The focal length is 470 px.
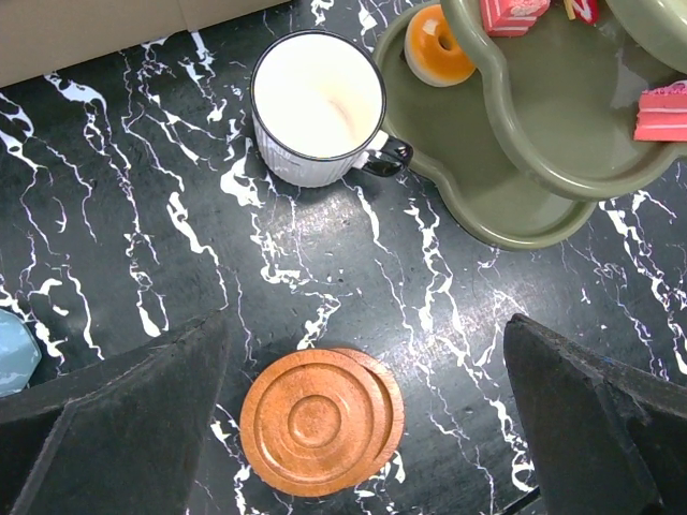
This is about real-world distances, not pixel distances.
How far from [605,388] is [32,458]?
0.09 meters

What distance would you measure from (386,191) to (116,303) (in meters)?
0.24

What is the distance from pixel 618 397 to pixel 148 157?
0.38 meters

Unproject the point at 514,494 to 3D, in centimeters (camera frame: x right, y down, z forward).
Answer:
(15.4, 21.3, 40.4)

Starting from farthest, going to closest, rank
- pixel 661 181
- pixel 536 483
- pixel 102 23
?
pixel 661 181 > pixel 536 483 > pixel 102 23

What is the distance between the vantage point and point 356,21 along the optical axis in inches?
16.24

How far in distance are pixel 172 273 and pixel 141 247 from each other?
31 millimetres

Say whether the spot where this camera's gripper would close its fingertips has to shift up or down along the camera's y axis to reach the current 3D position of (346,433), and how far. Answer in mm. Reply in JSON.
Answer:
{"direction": "down", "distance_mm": 116}

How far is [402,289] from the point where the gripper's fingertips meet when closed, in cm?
25.7

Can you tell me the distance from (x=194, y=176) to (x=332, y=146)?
138 mm

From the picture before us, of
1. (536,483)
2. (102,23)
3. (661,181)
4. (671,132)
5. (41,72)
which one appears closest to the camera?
(671,132)

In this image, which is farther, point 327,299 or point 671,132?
point 327,299

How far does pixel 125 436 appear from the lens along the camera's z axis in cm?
9.0

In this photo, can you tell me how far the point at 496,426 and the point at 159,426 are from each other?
1.209 feet

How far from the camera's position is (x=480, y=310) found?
0.41 m

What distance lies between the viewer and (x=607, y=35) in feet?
0.94

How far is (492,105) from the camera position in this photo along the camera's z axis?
279 mm

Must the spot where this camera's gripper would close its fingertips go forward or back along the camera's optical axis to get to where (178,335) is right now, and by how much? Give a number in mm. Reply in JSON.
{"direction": "back", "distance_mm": 27}

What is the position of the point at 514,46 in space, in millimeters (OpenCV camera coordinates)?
(109, -134, 289)

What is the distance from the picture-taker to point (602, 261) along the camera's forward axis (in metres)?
0.43

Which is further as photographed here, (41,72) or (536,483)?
(536,483)

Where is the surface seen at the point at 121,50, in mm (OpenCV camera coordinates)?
(-177, -165, 381)

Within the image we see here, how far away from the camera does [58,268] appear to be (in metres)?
0.36

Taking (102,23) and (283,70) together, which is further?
(102,23)

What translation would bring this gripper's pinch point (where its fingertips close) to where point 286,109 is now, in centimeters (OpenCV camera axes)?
(-4.3, -11.4, 15.2)

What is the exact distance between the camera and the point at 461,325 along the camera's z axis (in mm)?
408

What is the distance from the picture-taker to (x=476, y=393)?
40.5 cm
